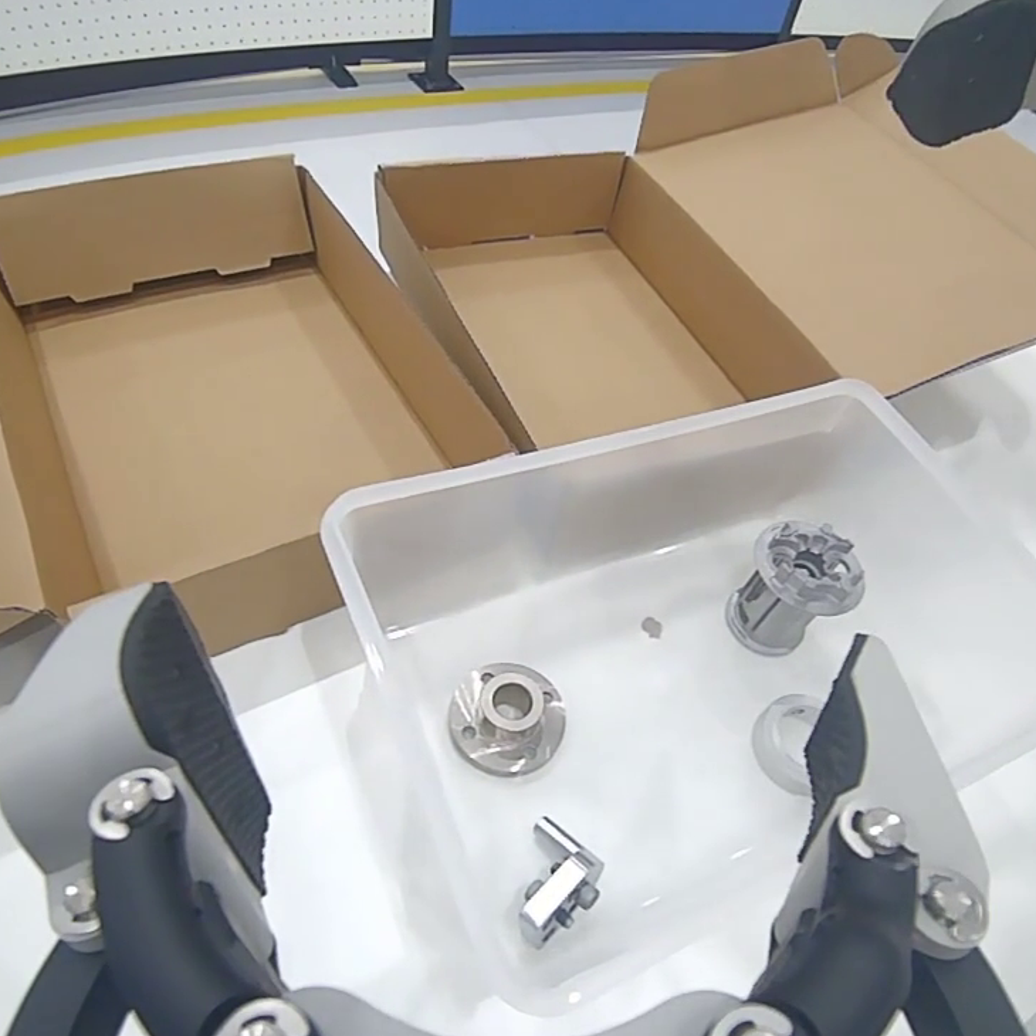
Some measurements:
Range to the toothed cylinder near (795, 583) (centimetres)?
Approximately 33.6 centimetres
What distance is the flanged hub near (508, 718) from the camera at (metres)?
Approximately 0.333 metres
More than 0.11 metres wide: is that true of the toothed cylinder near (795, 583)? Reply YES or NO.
NO
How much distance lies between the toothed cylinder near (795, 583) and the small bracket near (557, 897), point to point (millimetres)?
Approximately 190 millimetres
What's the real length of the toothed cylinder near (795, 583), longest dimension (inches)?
Approximately 3.0 inches
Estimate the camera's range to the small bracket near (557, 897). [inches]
Approximately 10.9 inches
